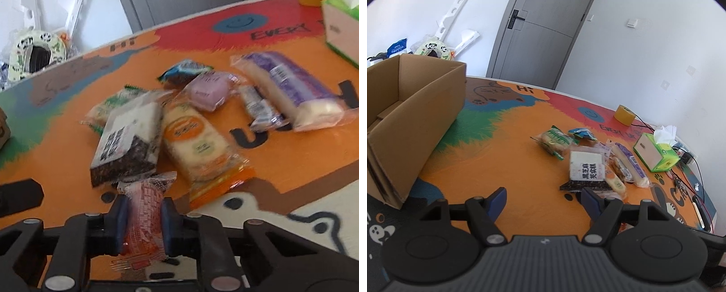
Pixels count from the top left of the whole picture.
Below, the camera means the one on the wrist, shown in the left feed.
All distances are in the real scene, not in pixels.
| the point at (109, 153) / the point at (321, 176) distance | 150 millimeters. |
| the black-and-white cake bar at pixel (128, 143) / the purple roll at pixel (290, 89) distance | 130 millimeters. |
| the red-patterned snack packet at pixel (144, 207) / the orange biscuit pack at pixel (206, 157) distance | 70 millimeters. |
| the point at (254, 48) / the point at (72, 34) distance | 1629 millimeters. |
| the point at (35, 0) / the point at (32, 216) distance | 1800 millimeters. |
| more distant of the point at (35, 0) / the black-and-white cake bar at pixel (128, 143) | The point at (35, 0). |
